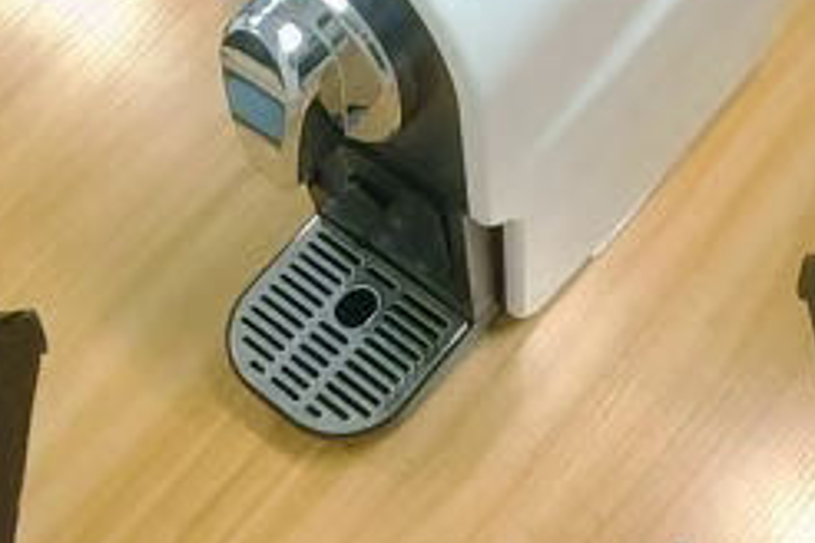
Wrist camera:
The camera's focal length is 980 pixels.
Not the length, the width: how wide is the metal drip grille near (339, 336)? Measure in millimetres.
82

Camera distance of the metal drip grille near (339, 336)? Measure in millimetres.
392

